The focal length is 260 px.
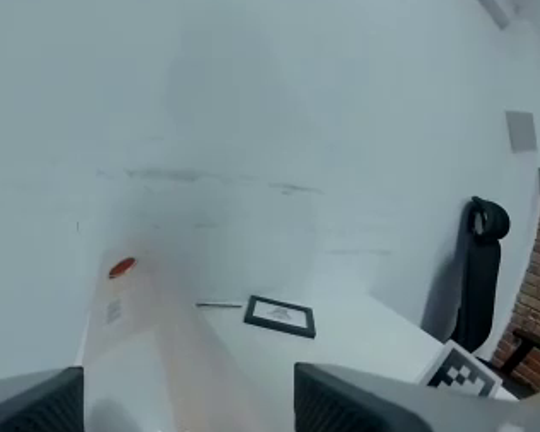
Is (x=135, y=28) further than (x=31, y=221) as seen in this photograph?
Yes

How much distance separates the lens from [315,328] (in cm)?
53.7

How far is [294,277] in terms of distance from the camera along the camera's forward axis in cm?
66.9

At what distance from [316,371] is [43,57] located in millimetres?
617

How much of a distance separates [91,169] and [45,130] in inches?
4.82

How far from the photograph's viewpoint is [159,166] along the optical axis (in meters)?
0.476

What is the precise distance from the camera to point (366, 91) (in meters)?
0.675

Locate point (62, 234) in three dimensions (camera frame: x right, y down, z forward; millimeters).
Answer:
(-408, 30, 403)

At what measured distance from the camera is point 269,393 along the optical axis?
0.345 meters

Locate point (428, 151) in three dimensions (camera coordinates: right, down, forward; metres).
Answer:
(0.526, -0.217, 0.835)

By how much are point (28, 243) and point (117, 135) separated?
292mm

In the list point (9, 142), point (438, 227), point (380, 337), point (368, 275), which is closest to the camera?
point (9, 142)

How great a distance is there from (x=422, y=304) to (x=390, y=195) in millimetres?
540

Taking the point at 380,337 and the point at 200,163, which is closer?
the point at 200,163

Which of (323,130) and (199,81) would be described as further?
(323,130)

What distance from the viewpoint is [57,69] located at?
1.147 feet

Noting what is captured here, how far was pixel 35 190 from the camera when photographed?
366mm

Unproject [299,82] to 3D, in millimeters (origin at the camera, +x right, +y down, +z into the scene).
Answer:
(78, -305, 583)

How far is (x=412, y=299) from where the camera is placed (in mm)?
949

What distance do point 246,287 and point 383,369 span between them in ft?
1.139

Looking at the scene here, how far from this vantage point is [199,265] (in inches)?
21.57

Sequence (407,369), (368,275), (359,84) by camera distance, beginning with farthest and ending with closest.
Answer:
(368,275) > (359,84) > (407,369)

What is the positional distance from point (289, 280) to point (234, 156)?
341 mm
